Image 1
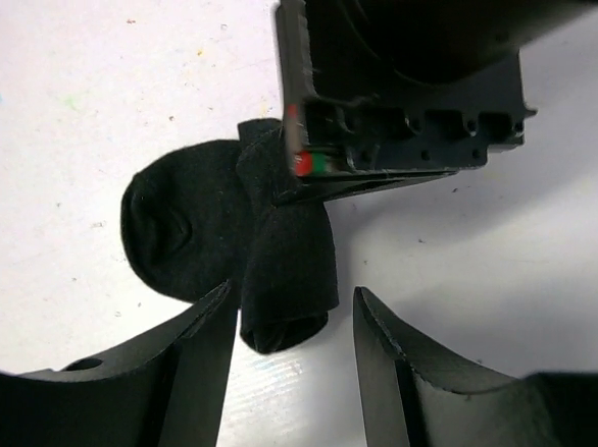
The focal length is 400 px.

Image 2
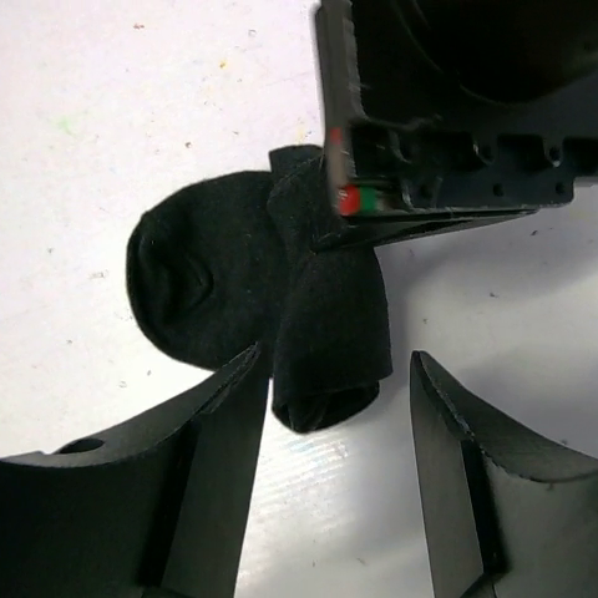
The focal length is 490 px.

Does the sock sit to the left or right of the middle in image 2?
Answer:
left
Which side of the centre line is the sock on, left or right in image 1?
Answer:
left
